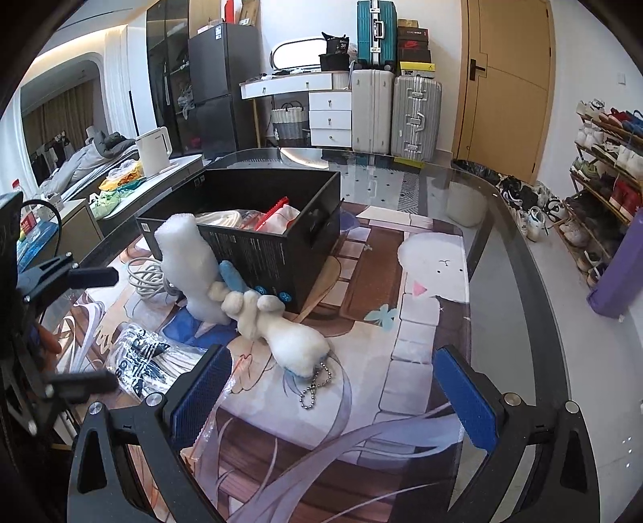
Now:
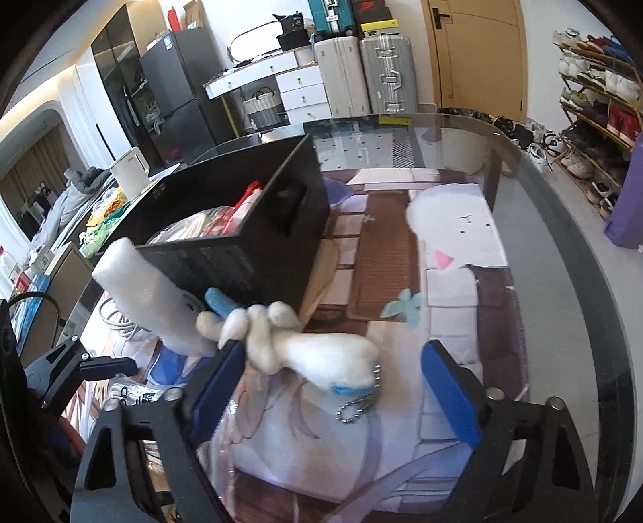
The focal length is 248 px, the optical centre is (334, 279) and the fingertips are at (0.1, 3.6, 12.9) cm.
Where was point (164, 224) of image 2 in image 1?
[198, 211]
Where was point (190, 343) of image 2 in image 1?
[215, 308]
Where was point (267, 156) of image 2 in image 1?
[302, 180]
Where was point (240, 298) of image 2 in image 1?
[264, 283]
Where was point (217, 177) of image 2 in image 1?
[254, 185]
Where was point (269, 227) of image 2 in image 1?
[302, 236]
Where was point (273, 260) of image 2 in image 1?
[298, 260]
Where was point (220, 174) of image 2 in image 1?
[258, 183]
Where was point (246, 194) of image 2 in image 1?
[277, 206]
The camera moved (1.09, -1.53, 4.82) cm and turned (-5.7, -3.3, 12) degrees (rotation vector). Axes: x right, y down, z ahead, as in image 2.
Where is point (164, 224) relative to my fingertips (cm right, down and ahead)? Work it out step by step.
In image 1: (198, 211)
Lens distortion: too large to triangulate
Estimated depth ≈ 20.5 cm
Right of the camera ≈ -17.4 cm
Down from the camera ≈ -5.6 cm
From the fingertips = (right, down, depth) - fingertips = (-17.4, -5.6, 20.5) - (0.1, 3.6, 12.9) = (-17.5, -9.2, 7.6) cm
Between the fingers? no
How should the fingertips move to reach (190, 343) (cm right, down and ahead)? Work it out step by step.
In image 1: (215, 308)
Lens distortion: too large to triangulate
Estimated depth ≈ 11.9 cm
Right of the camera ≈ -8.1 cm
Down from the camera ≈ 3.6 cm
From the fingertips = (right, down, depth) - fingertips = (-8.1, 3.6, 11.9) - (0.1, 3.6, 12.9) = (-8.2, 0.0, -1.0) cm
Between the fingers? no
